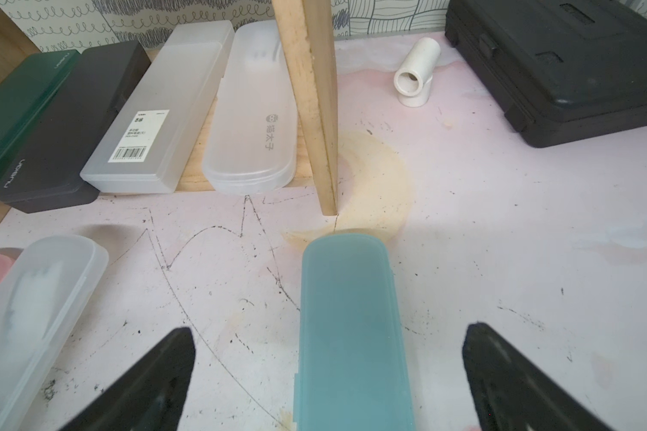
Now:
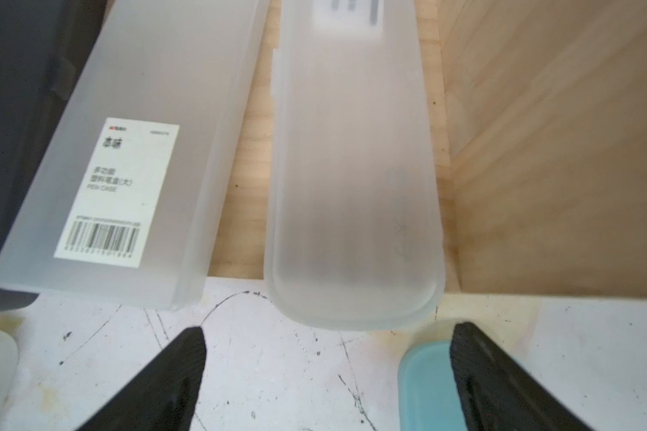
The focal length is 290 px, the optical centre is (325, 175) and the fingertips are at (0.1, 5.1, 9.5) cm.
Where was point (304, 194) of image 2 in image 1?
[224, 130]
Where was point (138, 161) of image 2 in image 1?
[149, 125]
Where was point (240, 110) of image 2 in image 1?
[203, 106]
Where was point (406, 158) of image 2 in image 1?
[278, 110]
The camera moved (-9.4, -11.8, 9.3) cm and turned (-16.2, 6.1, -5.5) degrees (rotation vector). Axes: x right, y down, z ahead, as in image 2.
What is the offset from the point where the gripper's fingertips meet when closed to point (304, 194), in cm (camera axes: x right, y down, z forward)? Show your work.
In image 1: (224, 130)
Lens distortion: small
Corrected for the turn = (224, 130) rotated by (16.2, -6.1, 5.5) degrees = (186, 22)
Shift in y = 22 − 194 = -172 px
Pixels from centre = 22 − 175 = -153 px
Depth = (focal length × move down − pixels from centre × move ahead) / shift = (290 × (-11.8) − (-153) × 9.3) / (-172) = (-3422 − (-1422.9)) / (-172) = -1999.1 / (-172) = 11.6 cm
Right of the camera = (x − centre x) × depth / focal length = (304 − 325) × 11.6 / 290 = -0.8 cm
Down from the camera = (y − centre y) × depth / focal length = (194 − 175) × 11.6 / 290 = 0.8 cm
From the fingertips = (right, down, depth) − fingertips = (-0.8, 0.8, 11.6) − (0.1, 5.1, 9.5) = (-0.9, -4.3, 2.1) cm
Is that point where the fingertips would close? no
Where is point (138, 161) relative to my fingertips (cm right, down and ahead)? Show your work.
In image 1: (149, 125)
Lens distortion: small
Corrected for the turn = (149, 125) rotated by (16.2, -6.1, 5.5) degrees = (92, 3)
Shift in y = 3 − 161 = -158 px
Pixels from centre = 3 − 175 = -172 px
Depth = (focal length × move down − pixels from centre × move ahead) / shift = (290 × (-11.8) − (-172) × 9.3) / (-158) = (-3422 − (-1599.6)) / (-158) = -1822.4 / (-158) = 11.5 cm
Right of the camera = (x − centre x) × depth / focal length = (138 − 325) × 11.5 / 290 = -7.4 cm
Down from the camera = (y − centre y) × depth / focal length = (161 − 175) × 11.5 / 290 = -0.6 cm
From the fingertips = (right, down, depth) − fingertips = (-7.4, -0.6, 11.5) − (0.1, 5.1, 9.5) = (-7.5, -5.7, 2.0) cm
Is that point where the fingertips would close? no
